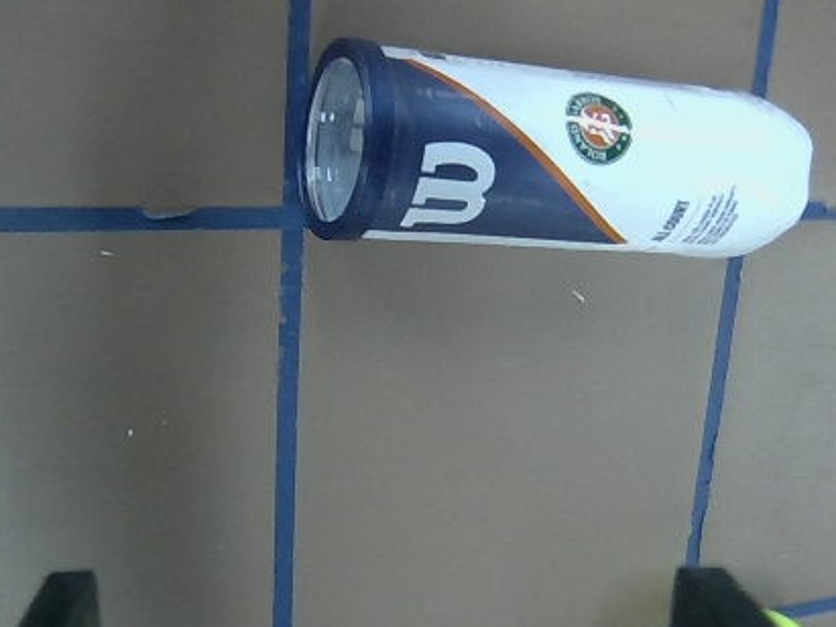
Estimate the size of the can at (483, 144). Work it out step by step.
Physical size ≈ 21.4 cm
Edge pixels: (305, 136), (807, 161)
Size in the image = √((807 - 305)² + (161 - 136)²) = 503 px
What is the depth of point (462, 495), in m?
0.475
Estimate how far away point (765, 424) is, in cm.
52.8
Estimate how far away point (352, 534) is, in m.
0.459
